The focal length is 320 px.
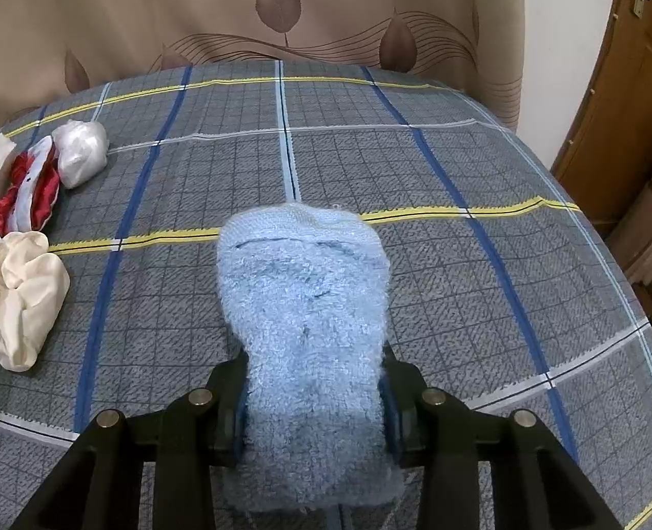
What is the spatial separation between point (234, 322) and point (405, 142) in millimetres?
196

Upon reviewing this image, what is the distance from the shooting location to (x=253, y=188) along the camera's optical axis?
7.32 inches

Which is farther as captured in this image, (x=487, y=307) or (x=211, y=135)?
(x=211, y=135)

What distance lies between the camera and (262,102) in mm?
263

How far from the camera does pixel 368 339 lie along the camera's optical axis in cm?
9.6

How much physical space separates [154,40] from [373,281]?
0.377 metres

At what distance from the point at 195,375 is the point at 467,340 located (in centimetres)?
11.8

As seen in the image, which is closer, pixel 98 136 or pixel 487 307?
pixel 487 307

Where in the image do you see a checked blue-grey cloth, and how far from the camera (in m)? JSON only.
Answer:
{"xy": [418, 155], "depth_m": 0.218}

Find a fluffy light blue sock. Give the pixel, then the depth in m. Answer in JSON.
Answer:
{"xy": [309, 313], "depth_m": 0.101}

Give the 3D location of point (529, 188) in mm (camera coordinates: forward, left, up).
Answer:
(202, -158, 58)

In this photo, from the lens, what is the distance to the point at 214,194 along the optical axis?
182 millimetres

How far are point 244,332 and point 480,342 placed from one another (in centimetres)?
10.3

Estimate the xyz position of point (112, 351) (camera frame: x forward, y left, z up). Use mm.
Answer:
(115, 95, -40)

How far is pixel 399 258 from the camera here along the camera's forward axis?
0.516 feet

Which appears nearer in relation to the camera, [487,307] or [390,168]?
[487,307]

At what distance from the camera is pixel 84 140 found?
0.560 feet

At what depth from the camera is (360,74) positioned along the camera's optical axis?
0.324m

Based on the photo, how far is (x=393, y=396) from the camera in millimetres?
79

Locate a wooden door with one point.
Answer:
[644,88]
